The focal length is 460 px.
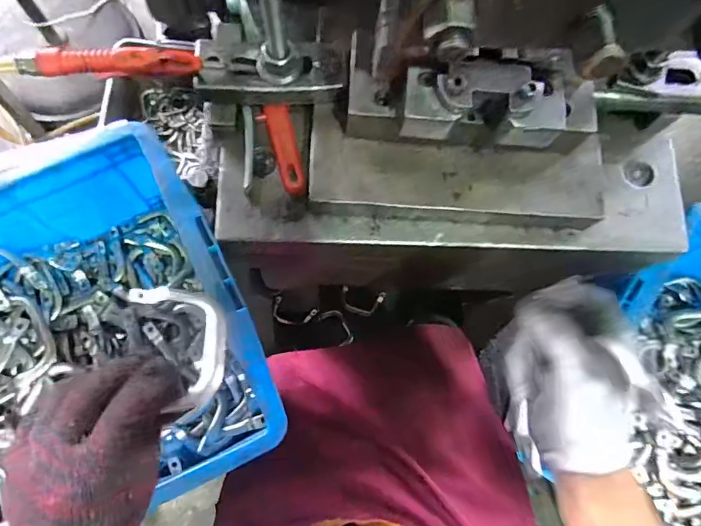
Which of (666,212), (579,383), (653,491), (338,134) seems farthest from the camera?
(653,491)

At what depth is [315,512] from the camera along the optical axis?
1.692 feet

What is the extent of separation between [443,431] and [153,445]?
364 millimetres

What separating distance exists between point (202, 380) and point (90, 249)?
368mm

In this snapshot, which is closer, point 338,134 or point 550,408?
point 550,408

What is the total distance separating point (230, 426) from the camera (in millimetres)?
517

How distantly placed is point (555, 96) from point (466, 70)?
0.073 metres

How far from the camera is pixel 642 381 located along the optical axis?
23.84 inches

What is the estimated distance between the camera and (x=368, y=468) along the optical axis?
52.6cm

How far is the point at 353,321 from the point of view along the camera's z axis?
1.228 metres

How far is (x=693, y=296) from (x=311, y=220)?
539 mm

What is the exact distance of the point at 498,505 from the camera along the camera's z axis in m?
0.488

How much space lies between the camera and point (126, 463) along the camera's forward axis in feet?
0.857

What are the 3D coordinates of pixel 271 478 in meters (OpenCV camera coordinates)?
(-0.099, 0.267, 0.552)

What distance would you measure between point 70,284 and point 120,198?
0.401ft

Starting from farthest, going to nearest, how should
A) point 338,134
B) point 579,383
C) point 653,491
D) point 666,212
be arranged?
point 653,491 → point 666,212 → point 338,134 → point 579,383

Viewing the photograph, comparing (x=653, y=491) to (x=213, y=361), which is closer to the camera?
(x=213, y=361)

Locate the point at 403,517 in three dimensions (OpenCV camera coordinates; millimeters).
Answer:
(55, 272, 488)

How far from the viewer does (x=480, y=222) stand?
45.7 centimetres

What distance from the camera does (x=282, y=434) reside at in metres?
0.395

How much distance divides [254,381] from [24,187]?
0.307 meters

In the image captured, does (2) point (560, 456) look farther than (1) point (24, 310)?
No

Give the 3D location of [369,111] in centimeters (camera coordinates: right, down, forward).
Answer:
(1.4, -12.6, 40.0)
